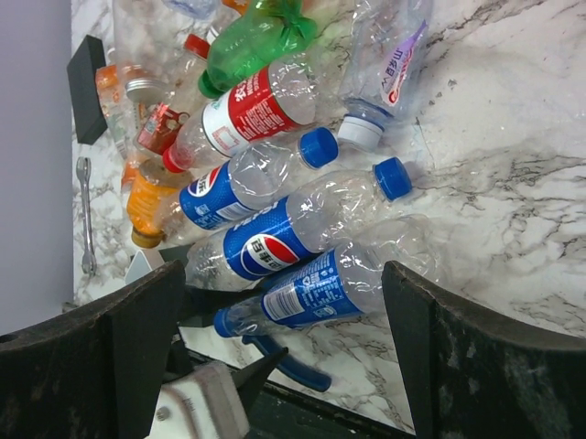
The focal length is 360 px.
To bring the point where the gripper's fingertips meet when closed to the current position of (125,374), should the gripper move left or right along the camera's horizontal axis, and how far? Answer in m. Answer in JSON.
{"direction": "left", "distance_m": 0.041}

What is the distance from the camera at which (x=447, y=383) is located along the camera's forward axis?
8.5 cm

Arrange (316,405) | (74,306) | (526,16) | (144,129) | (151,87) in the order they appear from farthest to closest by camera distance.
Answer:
1. (74,306)
2. (151,87)
3. (144,129)
4. (316,405)
5. (526,16)

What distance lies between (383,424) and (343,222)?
0.175 m

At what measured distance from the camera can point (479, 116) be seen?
0.250 metres

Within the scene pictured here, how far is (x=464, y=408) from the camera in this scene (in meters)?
0.076

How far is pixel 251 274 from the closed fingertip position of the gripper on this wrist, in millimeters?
187

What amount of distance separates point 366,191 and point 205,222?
17.9 centimetres

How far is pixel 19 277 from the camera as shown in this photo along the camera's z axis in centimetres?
69.1

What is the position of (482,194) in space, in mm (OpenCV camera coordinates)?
(130, -20, 250)

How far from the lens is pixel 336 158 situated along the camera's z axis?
1.045 feet

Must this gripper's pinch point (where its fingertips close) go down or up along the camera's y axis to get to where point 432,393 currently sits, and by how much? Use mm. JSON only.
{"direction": "down", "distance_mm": 26}

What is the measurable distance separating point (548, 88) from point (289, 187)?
19.4 cm

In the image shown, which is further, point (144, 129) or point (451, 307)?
point (144, 129)

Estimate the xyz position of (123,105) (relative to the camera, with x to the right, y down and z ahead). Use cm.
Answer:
(-23.7, -16.0, 48.8)

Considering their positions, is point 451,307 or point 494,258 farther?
point 494,258

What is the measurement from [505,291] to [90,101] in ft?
2.165

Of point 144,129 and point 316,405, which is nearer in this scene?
point 316,405

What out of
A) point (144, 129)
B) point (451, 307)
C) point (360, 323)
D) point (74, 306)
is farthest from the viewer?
point (74, 306)

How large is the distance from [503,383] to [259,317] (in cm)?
26.0

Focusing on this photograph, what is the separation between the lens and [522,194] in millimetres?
235

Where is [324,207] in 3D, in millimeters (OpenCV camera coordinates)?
(23, -12, 284)

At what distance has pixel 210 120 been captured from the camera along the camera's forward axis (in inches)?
13.31

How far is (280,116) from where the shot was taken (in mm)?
302

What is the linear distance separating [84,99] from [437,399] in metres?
0.710

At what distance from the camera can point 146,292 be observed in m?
0.113

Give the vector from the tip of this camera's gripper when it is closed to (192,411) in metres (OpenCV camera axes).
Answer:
(-0.038, 0.061, 0.002)
